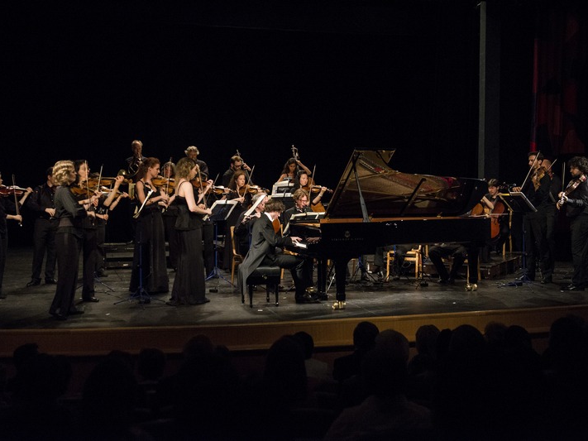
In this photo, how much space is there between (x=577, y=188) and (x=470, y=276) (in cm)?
191

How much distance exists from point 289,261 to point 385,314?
54.4 inches

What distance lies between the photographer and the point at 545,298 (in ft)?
25.7

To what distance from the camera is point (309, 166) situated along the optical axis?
13301 millimetres

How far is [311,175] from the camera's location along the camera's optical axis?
12.2 metres

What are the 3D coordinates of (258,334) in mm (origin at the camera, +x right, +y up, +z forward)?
(-321, -1031, 5712)

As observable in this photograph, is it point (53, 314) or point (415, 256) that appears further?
point (415, 256)

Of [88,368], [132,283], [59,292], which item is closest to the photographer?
[88,368]

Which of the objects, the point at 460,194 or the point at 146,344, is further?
the point at 460,194

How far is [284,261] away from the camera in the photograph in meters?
7.56

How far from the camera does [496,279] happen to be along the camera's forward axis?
31.1ft

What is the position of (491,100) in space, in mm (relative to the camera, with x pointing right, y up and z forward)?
(3497, 2122, 11133)

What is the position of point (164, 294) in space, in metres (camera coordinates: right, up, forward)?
(-1.64, -0.94, 8.07)

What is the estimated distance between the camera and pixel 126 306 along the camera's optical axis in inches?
288

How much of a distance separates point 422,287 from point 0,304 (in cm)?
537

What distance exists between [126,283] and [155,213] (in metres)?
1.69

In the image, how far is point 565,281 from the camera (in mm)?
9134

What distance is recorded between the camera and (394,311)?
7059 mm

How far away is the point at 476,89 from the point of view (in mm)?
11751

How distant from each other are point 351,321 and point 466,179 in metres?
3.05

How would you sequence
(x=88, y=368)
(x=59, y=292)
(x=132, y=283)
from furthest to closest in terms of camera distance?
(x=132, y=283), (x=59, y=292), (x=88, y=368)

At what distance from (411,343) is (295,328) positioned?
1.13 meters
